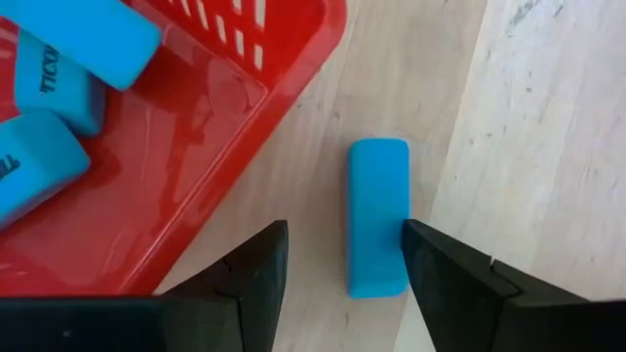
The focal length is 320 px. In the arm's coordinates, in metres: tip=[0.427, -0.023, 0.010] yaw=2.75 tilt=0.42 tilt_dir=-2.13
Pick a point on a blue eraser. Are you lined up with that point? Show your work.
Blue eraser: pixel (379, 175)
Spot straight below the gripper: (346, 230)
Gap right in the picture ~ 0.010 m
Gap up in the picture ~ 0.019 m
Picture right, in the arm's axes = (cos(yaw), sin(yaw)) = (cos(2.75), sin(2.75)) = (-0.924, 0.382)
Picture up, in the arm's axes = (-sin(yaw), cos(yaw)) = (-0.382, -0.924)
Move = gap right * picture right + gap up * picture up = 0.010 * (-0.924, 0.382) + 0.019 * (-0.382, -0.924) = (-0.016, -0.014) m
Goal = tip + move = (0.427, -0.023) + (-0.016, -0.014) = (0.411, -0.037) m
Length of the move = sqrt((-0.016)**2 + (-0.014)**2) = 0.021 m
Lined up (within 0.02 m)? 0.021 >= 0.02, so no
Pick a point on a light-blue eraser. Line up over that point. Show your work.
Light-blue eraser: pixel (57, 87)
Spot straight below the gripper: (346, 230)
Gap right in the picture ~ -0.088 m
Gap up in the picture ~ 0.044 m
Picture right, in the arm's axes = (cos(yaw), sin(yaw)) = (cos(2.75), sin(2.75)) = (-0.924, 0.382)
Picture up, in the arm's axes = (-sin(yaw), cos(yaw)) = (-0.382, -0.924)
Move = gap right * picture right + gap up * picture up = -0.088 * (-0.924, 0.382) + 0.044 * (-0.382, -0.924) = (0.065, -0.074) m
Goal = tip + move = (0.427, -0.023) + (0.065, -0.074) = (0.492, -0.097) m
Length of the move = sqrt(0.065**2 + (-0.074)**2) = 0.098 m
Already lined up (within 0.02 m)? 0.098 >= 0.02, so no
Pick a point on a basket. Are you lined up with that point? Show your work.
Basket: pixel (99, 243)
Spot straight below the gripper: (346, 230)
Gap right in the picture ~ -0.086 m
Gap up in the picture ~ -0.005 m
Picture right, in the arm's axes = (cos(yaw), sin(yaw)) = (cos(2.75), sin(2.75)) = (-0.924, 0.382)
Picture up, in the arm's axes = (-sin(yaw), cos(yaw)) = (-0.382, -0.924)
Move = gap right * picture right + gap up * picture up = -0.086 * (-0.924, 0.382) + (-0.005) * (-0.382, -0.924) = (0.081, -0.028) m
Goal = tip + move = (0.427, -0.023) + (0.081, -0.028) = (0.508, -0.051) m
Length of the move = sqrt(0.081**2 + (-0.028)**2) = 0.086 m
Lined up (within 0.02 m)? 0.086 >= 0.02, so no
